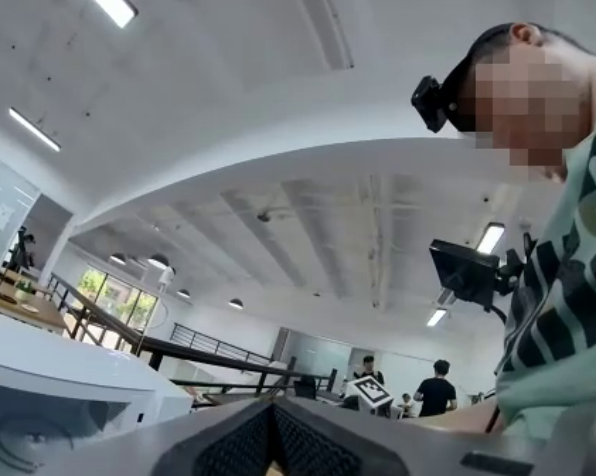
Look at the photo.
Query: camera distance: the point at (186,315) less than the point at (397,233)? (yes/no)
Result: No.
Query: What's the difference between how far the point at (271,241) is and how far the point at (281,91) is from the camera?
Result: 3.00 m, approximately.
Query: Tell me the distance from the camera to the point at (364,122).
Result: Maybe 1.14 m.
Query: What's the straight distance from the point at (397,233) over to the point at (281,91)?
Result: 2.57 m or so.
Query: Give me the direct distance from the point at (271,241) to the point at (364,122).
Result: Best guess: 4.00 m.
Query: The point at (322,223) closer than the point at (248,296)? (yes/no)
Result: Yes.
